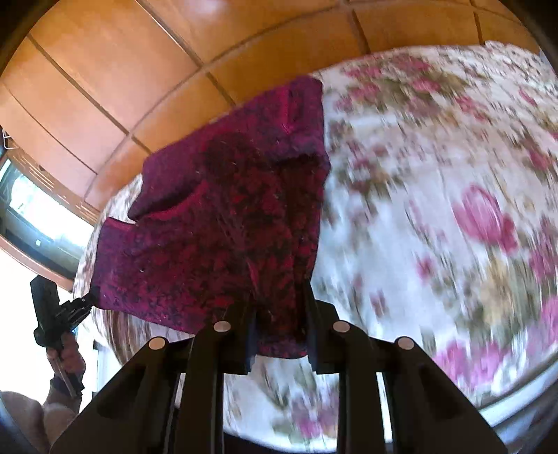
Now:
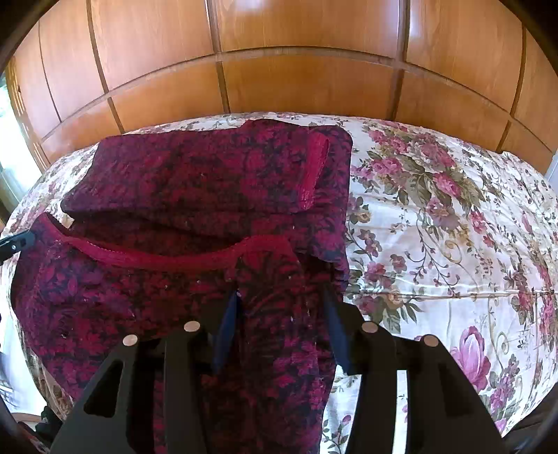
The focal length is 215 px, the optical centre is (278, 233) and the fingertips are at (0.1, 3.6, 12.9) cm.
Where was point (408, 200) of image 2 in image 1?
[387, 108]
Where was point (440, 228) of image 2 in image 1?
[422, 118]
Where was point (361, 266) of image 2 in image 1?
[348, 163]
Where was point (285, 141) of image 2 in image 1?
[265, 100]
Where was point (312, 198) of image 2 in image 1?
[291, 126]
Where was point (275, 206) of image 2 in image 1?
[269, 139]
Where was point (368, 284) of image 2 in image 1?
[355, 172]
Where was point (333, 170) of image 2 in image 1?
[305, 104]
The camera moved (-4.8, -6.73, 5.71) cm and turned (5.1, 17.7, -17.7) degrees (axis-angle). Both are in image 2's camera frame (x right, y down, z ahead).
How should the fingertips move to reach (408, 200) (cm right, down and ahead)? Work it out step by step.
In image 1: (387, 108)
Lens distortion: too large to triangulate
Estimated depth ≈ 22.5 cm
Right of the camera ≈ 15.8 cm
Down from the camera ≈ -4.0 cm
From the fingertips = (right, down, depth) - fingertips = (15.8, -4.0, 22.5) - (0.1, 3.6, 12.9) = (15.7, -7.6, 9.6) cm
Would closing now pinch that exact spot? no
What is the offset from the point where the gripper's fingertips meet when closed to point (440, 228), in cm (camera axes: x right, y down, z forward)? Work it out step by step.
In image 1: (422, 118)
Lens distortion: too large to triangulate
Estimated depth ≈ 19.9 cm
Right of the camera ≈ 19.0 cm
Down from the camera ≈ -0.6 cm
From the fingertips = (right, down, depth) - fingertips = (19.0, -0.6, 19.9) - (0.1, 3.6, 12.9) = (18.9, -4.2, 7.0) cm
Would closing now pinch that exact spot? no
